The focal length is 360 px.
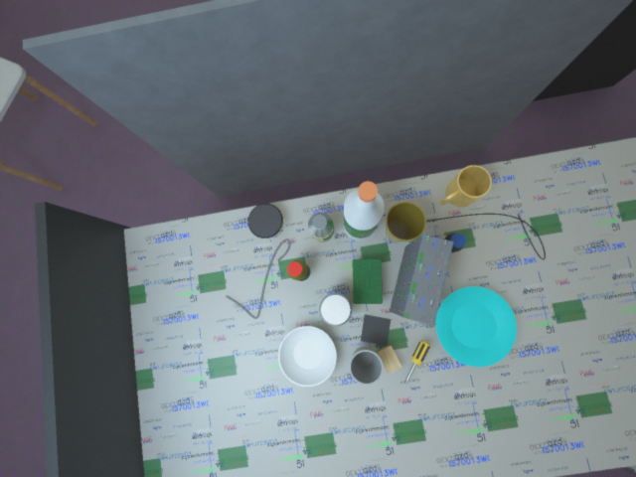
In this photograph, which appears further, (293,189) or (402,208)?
(293,189)

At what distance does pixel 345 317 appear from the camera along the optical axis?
71.8 cm

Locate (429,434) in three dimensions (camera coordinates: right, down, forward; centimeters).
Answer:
(24.4, 42.9, 78.9)

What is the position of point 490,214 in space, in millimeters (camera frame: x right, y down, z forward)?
(404, -57, 845)

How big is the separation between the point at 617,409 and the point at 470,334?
0.336 metres

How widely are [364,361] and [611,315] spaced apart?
0.555 m

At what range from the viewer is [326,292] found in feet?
2.783

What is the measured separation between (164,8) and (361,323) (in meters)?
2.077

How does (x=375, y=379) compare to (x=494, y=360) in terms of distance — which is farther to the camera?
(x=494, y=360)

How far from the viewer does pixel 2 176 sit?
1.900m

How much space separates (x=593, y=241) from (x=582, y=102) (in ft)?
4.277

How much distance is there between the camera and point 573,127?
5.662 ft

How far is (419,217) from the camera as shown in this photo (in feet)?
2.524

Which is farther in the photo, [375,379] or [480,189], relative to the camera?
[480,189]

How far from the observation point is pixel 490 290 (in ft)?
2.649

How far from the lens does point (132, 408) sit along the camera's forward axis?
2.680 feet

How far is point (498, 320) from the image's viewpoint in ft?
2.647
